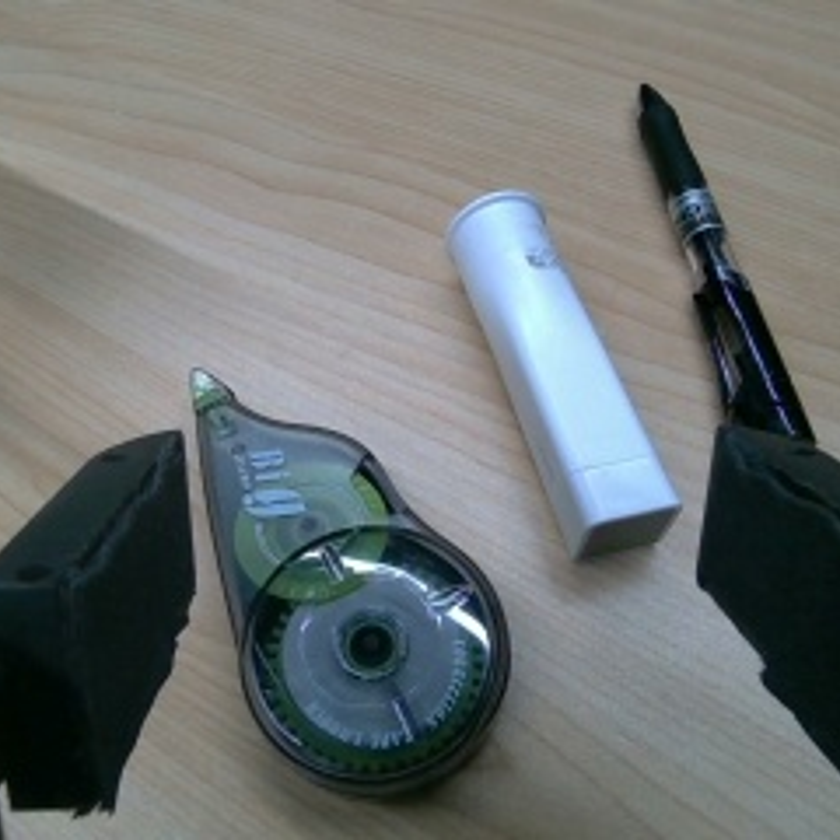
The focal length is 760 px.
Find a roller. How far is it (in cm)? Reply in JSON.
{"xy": [358, 614], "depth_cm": 14.0}
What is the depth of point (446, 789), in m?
0.136
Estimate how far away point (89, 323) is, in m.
0.202
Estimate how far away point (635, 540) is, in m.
0.153
